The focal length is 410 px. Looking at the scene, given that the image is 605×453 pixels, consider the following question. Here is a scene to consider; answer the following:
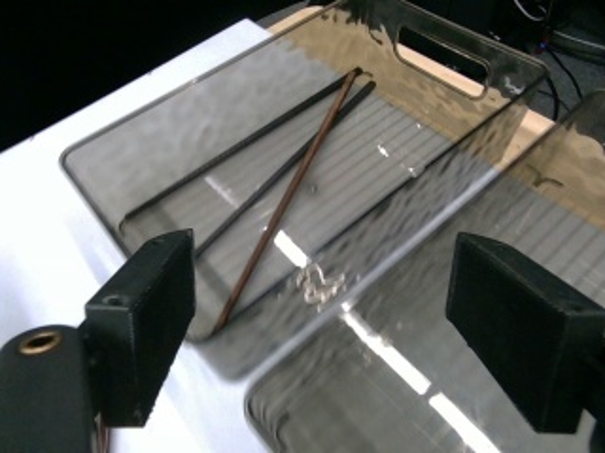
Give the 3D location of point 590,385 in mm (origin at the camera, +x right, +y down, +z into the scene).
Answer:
(47, 26, 69)

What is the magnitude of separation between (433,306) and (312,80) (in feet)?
0.684

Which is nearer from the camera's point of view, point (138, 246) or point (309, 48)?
point (138, 246)

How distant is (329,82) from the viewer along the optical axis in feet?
1.190

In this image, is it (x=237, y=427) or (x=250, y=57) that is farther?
(x=250, y=57)

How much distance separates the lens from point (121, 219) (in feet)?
0.969

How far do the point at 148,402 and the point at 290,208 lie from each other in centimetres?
22.9

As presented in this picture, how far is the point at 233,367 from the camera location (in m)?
0.215

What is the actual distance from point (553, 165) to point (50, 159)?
391 mm

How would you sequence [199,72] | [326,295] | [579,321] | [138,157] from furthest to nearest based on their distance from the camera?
[199,72], [138,157], [326,295], [579,321]

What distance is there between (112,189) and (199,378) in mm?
141

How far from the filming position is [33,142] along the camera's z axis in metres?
0.355

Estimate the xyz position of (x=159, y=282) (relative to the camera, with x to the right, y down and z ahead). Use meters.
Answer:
(-0.027, 0.010, 0.076)

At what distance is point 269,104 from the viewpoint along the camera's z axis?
32.9 centimetres

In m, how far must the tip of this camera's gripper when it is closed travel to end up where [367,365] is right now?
0.144

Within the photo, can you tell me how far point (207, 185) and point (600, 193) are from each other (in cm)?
26.8

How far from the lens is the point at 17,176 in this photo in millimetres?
334

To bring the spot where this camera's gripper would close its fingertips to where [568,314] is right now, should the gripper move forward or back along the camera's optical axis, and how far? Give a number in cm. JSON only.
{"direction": "back", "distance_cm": 4.6}

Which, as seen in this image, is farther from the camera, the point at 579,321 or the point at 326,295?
the point at 326,295

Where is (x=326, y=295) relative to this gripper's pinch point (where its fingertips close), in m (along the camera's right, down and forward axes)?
(0.010, 0.033, 0.123)

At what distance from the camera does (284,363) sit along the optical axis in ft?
0.535

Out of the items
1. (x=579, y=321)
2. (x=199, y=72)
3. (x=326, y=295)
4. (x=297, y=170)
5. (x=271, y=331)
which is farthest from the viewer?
(x=199, y=72)

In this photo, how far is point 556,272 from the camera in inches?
10.17

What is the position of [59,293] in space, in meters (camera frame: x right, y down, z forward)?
(-0.166, 0.046, 0.271)

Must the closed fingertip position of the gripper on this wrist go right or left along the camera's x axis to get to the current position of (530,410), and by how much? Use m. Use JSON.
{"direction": "right", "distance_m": 0.038}

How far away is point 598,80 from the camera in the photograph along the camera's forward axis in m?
1.326

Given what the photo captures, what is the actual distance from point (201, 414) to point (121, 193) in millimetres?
158
